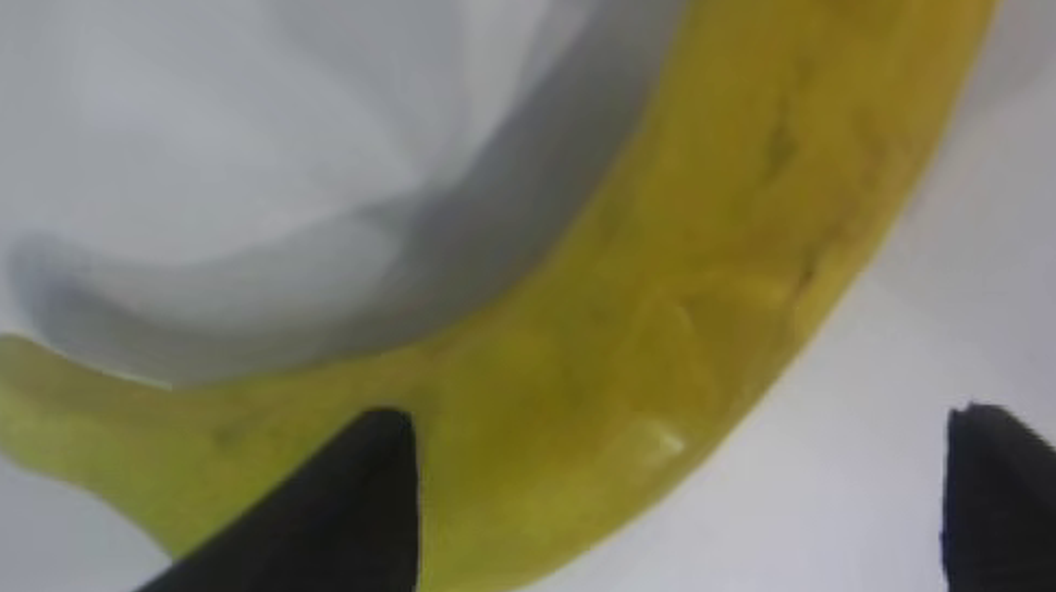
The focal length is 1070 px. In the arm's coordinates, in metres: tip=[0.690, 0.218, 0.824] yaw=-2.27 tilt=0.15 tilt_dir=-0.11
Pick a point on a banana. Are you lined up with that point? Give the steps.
Banana: at (769, 159)
Where the gripper would land: (684, 461)
Error right in the image ≈ 0.008 m
Error up in the image ≈ 0.037 m
Image right, in the arm's axes = (cos(yaw), sin(yaw)) = (cos(-2.27), sin(-2.27)) = (-0.644, -0.765)
Image up, in the arm's axes = (-sin(yaw), cos(yaw)) = (0.765, -0.644)
Move = error right × image right + error up × image up = 0.008 × (-0.644, -0.765) + 0.037 × (0.765, -0.644) = (0.023, -0.030) m
Goal = tip + move = (0.690, 0.218) + (0.023, -0.030) = (0.713, 0.188) m
Length of the move = √(0.023² + (-0.030)²) = 0.038 m
Lined up (within 0.02 m)? 0.038 ≥ 0.02, so no
